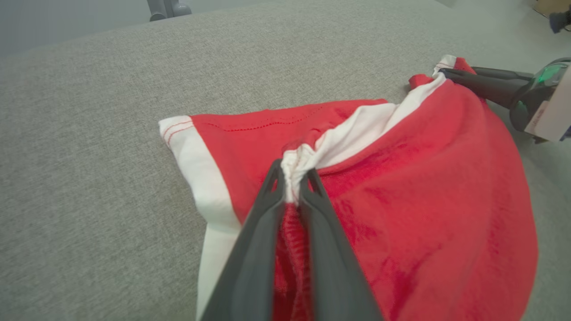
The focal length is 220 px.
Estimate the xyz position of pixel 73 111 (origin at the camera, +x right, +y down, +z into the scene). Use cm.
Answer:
(-14.4, -2.8, 14.2)

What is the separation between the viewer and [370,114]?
14.0 centimetres

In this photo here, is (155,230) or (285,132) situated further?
(285,132)

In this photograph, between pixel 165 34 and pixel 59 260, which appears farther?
pixel 165 34

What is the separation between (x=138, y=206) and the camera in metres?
0.115

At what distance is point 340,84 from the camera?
0.199 meters

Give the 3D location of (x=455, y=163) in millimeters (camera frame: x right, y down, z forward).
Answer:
(113, 7, 143)

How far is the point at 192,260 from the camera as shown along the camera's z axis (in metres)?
0.106

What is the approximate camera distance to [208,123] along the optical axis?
0.449 ft

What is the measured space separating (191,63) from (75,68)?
3.55 inches

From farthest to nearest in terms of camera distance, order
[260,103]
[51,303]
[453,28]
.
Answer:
[453,28] > [260,103] > [51,303]

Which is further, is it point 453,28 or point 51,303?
point 453,28

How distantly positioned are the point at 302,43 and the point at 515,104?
0.210 meters

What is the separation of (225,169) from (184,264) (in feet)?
0.166

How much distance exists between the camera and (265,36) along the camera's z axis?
23.0cm

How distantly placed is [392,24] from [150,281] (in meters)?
0.382

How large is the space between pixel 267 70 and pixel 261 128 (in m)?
0.071

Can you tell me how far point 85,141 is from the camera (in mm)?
130

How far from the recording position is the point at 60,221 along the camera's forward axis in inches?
4.12

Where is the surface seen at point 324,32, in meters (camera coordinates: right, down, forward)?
(0.045, -0.142, 0.254)

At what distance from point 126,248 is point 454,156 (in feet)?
0.666

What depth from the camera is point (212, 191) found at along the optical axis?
0.101 meters

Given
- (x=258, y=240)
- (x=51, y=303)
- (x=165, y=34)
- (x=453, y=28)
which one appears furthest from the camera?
(x=453, y=28)
